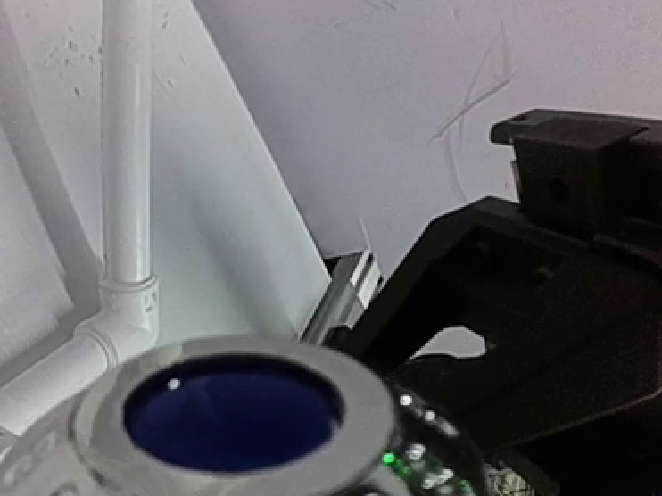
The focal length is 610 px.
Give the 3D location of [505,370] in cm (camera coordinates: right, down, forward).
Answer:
(2.9, 2.0, 9.5)

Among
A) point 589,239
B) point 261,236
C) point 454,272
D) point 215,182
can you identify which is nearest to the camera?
point 589,239

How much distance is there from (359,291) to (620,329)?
1.693 ft

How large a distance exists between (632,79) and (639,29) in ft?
0.139

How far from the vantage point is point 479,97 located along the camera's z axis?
19.48 inches

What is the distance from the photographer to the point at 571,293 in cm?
10.2

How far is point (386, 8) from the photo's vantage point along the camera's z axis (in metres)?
0.472

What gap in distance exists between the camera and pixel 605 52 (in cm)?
44.0

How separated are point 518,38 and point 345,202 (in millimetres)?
225

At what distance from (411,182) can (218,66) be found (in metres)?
0.201

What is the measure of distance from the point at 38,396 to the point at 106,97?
14.8cm

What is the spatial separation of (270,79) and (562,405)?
478 millimetres

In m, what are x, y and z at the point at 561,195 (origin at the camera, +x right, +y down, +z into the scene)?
(0.051, -0.012, 0.128)

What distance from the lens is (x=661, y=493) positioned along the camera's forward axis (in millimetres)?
110

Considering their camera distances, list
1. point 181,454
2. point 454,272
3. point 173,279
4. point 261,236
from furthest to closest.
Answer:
point 261,236
point 173,279
point 454,272
point 181,454

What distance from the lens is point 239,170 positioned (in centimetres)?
49.4

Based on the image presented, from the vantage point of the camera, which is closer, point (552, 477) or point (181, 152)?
point (552, 477)

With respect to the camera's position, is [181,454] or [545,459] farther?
[545,459]

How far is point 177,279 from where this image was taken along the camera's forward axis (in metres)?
0.403

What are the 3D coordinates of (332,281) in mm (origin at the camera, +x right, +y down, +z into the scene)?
(2, 32, 596)

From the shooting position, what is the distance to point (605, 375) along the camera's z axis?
0.095 meters

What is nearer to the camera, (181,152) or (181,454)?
(181,454)

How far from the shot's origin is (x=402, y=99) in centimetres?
51.3
